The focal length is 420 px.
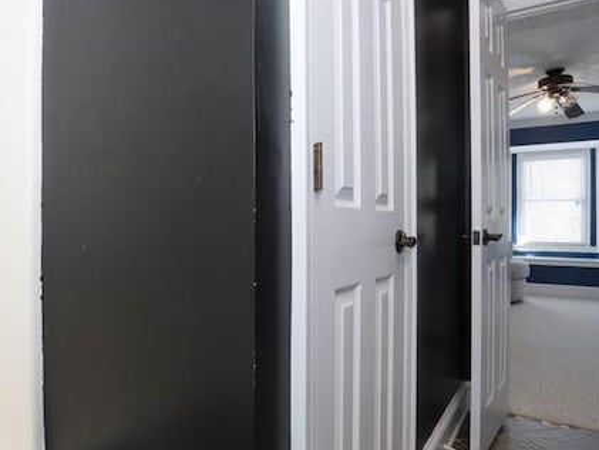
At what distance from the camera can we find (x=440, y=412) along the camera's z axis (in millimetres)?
2019

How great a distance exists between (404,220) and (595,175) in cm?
669

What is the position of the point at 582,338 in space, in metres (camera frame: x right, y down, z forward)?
(2.59, 1.06, 4.34)

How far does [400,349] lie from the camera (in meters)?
1.37

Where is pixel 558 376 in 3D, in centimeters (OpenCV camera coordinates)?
(175, 105, 318)

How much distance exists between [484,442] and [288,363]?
1.59 meters

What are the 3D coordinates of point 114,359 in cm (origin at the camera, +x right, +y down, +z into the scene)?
(-38, 27, 81)

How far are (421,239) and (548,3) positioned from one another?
5.38ft

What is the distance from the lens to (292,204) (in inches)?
32.5

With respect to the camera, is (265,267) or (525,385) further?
(525,385)

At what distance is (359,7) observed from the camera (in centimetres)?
109

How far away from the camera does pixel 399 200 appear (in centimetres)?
135

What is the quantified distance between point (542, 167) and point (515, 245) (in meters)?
1.29

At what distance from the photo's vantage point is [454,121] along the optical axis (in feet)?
7.57

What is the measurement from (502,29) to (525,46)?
80.1 inches

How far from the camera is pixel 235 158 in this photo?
0.67 metres

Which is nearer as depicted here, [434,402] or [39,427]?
[39,427]

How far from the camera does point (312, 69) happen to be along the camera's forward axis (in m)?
0.86

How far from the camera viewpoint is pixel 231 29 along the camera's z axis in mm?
665

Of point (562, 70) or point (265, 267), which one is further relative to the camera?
point (562, 70)

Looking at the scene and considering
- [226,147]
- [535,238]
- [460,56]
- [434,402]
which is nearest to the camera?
[226,147]

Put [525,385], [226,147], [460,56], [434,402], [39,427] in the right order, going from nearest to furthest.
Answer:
1. [226,147]
2. [39,427]
3. [434,402]
4. [460,56]
5. [525,385]

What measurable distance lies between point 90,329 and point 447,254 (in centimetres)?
178
